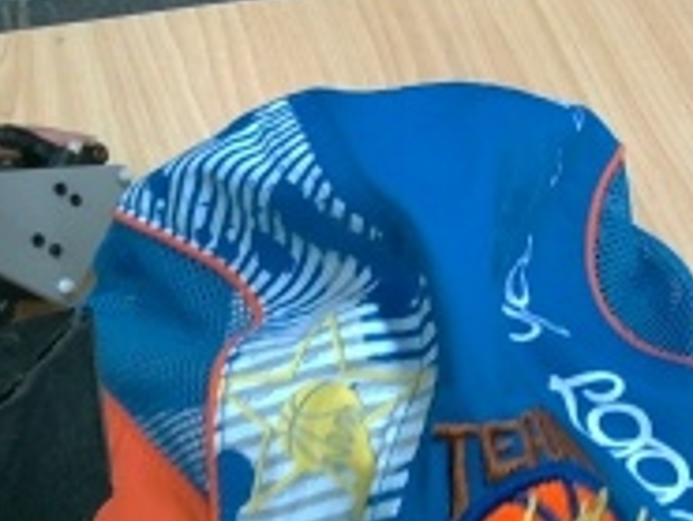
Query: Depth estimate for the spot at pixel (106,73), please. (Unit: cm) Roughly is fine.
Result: 48 cm
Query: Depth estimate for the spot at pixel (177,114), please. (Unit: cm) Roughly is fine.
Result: 47 cm
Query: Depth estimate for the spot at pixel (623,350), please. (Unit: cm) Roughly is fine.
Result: 17 cm
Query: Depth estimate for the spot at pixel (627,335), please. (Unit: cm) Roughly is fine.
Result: 17 cm
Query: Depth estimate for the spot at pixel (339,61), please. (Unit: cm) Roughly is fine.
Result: 50 cm
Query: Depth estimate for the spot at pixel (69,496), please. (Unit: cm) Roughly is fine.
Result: 8 cm
